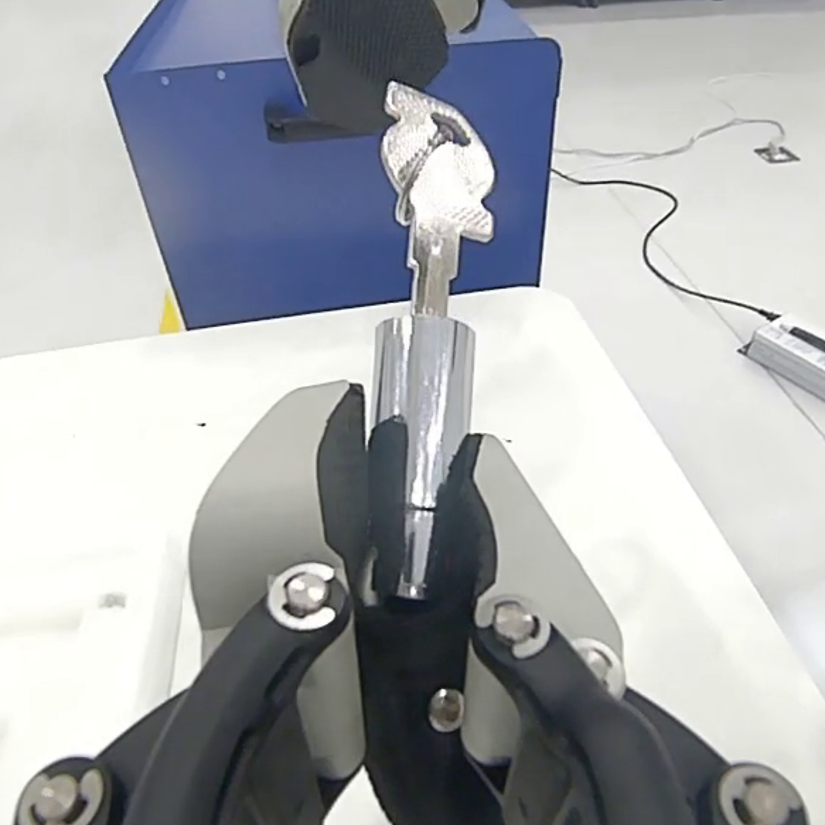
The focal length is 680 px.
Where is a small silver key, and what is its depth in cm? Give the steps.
Pixel: (437, 167)
Endpoints: (397, 203), (493, 183)
Size in pixels = √((493 - 397)² + (203 - 183)²) = 98 px
True size ≈ 2.0 cm
Distance from the camera = focal length × true size / size in pixels = 680 × 2.0 / 98 = 13.9 cm
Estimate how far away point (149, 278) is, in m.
1.87
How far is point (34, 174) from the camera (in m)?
2.41
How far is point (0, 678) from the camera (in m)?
0.38
